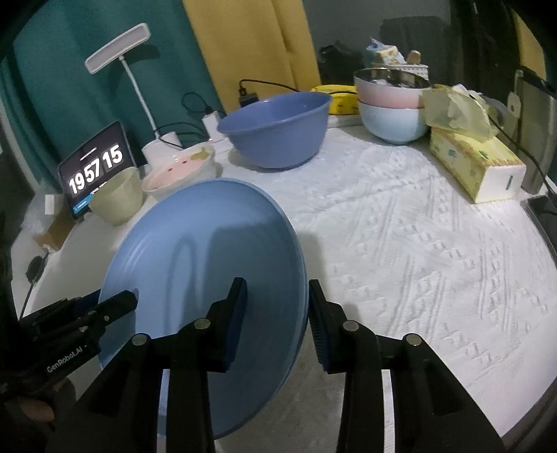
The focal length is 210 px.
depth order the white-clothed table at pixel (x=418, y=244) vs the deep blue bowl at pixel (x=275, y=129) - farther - the deep blue bowl
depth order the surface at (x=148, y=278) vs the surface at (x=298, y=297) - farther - the surface at (x=148, y=278)
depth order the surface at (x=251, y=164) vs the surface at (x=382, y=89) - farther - the surface at (x=251, y=164)
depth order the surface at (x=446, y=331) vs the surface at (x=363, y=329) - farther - the surface at (x=446, y=331)
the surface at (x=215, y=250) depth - 17 cm
